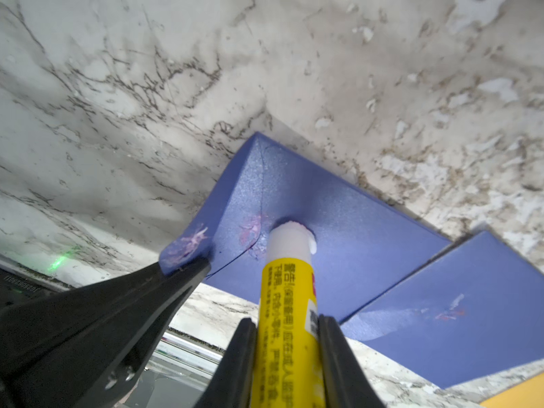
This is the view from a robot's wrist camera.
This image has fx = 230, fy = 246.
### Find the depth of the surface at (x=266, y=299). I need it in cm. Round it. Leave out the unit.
8

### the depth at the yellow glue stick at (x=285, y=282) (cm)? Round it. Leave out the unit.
8

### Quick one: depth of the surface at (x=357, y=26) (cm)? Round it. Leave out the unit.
8

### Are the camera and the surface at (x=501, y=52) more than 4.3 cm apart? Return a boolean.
true

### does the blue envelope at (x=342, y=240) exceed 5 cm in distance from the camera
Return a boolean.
true

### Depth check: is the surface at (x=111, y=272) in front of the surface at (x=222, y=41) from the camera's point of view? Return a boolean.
false

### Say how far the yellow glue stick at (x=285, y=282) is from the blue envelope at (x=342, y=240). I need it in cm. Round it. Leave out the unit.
5

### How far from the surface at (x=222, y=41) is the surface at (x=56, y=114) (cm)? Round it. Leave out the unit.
11

